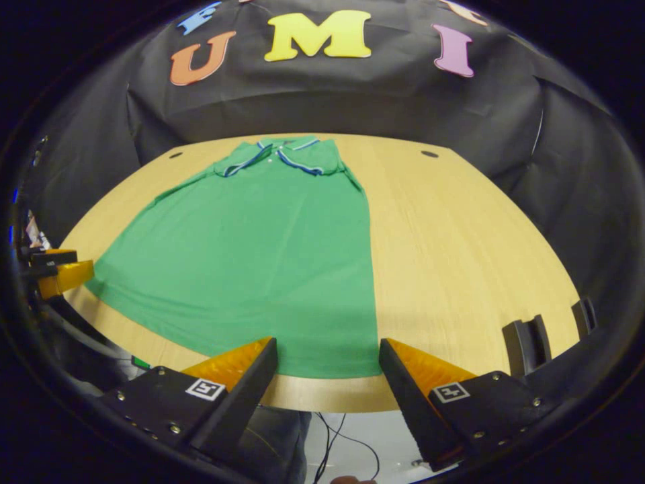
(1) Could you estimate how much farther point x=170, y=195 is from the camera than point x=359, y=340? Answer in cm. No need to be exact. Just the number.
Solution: 18
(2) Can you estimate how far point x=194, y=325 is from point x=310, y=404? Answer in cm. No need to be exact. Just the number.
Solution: 14
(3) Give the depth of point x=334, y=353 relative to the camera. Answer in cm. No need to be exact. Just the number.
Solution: 16
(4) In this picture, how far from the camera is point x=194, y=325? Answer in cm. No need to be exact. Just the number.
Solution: 17
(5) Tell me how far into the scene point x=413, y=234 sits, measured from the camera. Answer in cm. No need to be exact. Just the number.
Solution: 28
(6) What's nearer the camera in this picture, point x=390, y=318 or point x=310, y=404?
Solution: point x=310, y=404
